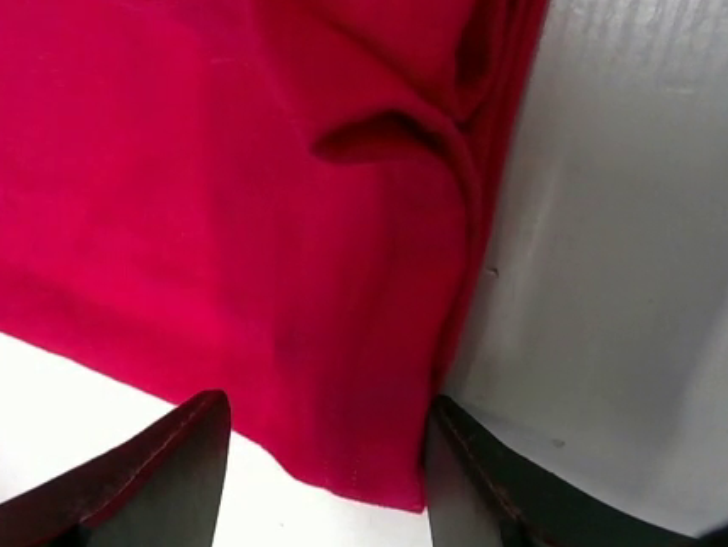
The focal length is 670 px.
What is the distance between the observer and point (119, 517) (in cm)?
7.6

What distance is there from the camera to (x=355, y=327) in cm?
13.7

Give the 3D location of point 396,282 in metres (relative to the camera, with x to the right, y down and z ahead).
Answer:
(0.006, 0.002, 0.130)

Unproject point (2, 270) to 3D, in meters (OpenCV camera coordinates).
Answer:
(-0.115, -0.001, 0.208)

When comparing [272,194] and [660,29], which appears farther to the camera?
[272,194]

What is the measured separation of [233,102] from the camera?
137 mm

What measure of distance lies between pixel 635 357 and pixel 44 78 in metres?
0.148

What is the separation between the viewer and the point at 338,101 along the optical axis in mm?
103

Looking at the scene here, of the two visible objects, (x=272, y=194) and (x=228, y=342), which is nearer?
(x=272, y=194)

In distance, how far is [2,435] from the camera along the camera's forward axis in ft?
0.920

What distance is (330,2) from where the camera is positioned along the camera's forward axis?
11.5cm

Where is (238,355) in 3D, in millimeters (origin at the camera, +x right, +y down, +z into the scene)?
(-32, 21, 168)

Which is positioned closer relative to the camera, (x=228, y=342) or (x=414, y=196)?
(x=414, y=196)

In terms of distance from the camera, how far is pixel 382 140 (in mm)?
107

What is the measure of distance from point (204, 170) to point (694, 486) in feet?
0.396

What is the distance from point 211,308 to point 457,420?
7.5 cm

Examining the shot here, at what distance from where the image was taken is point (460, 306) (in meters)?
0.131

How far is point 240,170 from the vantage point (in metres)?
0.144

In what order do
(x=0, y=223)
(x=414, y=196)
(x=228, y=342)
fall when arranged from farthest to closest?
(x=0, y=223) → (x=228, y=342) → (x=414, y=196)

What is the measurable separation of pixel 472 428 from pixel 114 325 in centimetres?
11.9

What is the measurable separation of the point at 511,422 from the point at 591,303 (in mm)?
35

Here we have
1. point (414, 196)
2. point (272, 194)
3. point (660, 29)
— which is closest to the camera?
point (660, 29)

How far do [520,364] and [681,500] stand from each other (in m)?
0.041
